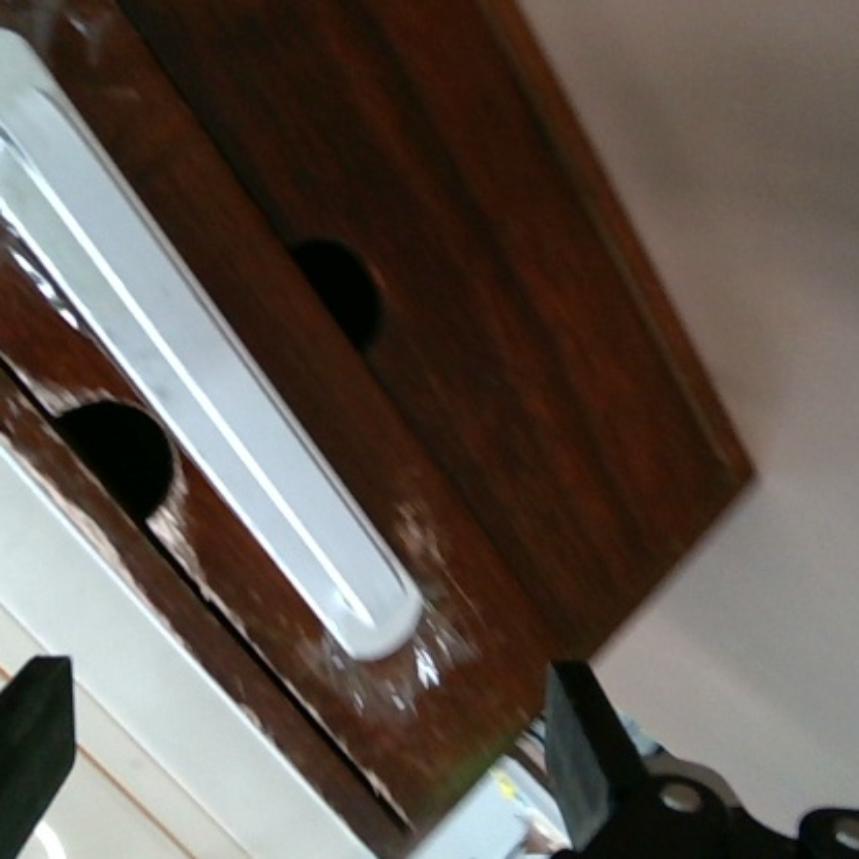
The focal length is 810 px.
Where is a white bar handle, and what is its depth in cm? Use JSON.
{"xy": [164, 342], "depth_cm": 22.0}
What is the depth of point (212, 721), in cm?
25.6
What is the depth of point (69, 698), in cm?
14.5
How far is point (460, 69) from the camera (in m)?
0.275
